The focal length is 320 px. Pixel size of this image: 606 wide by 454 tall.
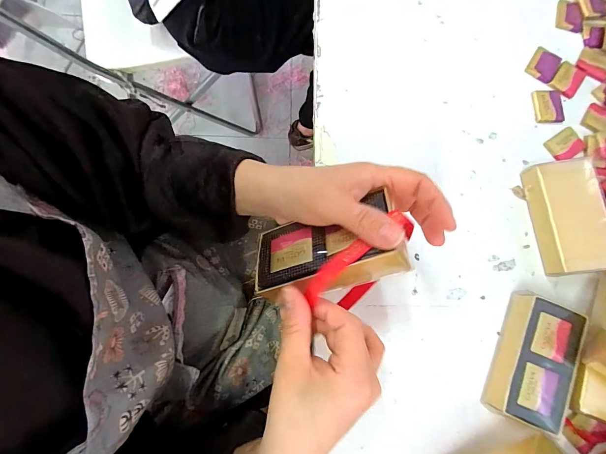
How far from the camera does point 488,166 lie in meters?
0.371

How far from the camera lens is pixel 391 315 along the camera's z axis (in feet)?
1.091

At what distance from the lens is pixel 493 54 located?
0.400m

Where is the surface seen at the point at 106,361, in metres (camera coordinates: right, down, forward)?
(-0.153, 0.105, 0.251)

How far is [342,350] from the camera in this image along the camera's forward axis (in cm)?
20.7

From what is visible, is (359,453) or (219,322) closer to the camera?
(359,453)

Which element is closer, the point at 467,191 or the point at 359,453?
the point at 359,453

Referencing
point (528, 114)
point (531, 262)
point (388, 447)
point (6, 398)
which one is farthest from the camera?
point (528, 114)

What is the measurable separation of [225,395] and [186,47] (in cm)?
64.9

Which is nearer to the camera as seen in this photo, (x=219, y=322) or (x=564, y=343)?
(x=564, y=343)

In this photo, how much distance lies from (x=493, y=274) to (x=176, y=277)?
344 mm

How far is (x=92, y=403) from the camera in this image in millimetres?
223

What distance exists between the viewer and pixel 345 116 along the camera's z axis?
374 mm

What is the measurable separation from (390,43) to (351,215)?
0.962ft

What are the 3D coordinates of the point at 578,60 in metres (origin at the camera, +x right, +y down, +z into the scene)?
(0.344, -0.209, 0.403)

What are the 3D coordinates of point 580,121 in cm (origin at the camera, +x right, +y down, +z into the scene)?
(33.4, -12.7, 38.7)

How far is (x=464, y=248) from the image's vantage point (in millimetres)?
350

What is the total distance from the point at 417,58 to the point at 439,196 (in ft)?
0.828

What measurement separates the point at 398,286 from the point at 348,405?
0.166 metres

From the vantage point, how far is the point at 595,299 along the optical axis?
337 mm

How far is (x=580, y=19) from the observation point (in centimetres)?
41.2

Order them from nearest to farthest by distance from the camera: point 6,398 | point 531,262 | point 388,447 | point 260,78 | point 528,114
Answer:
point 6,398 → point 388,447 → point 531,262 → point 528,114 → point 260,78

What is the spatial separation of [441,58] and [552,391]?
37.5 centimetres
